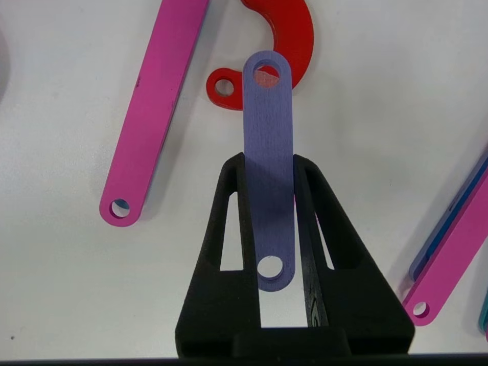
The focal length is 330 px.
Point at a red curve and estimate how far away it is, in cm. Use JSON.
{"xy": [293, 33], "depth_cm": 16.3}
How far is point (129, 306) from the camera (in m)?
0.176
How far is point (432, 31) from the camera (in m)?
0.173
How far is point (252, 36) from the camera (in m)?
0.165
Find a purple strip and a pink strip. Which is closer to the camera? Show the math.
Purple strip: pixel (268, 151), depth ≈ 12.0 cm
Pink strip: pixel (152, 105), depth ≈ 15.5 cm
Comparison: 12.0 < 15.5
Closer: purple strip
